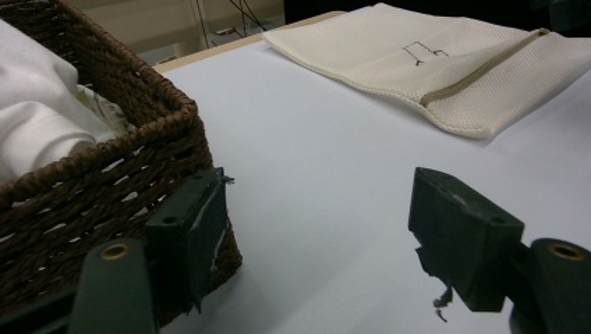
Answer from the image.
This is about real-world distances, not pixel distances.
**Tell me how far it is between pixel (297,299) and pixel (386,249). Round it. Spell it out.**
Seven centimetres.

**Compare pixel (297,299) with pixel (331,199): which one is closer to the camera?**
Pixel (297,299).

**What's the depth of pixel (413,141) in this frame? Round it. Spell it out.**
Twenty-nine centimetres.

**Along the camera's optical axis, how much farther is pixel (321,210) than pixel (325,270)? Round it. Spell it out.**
Four centimetres.

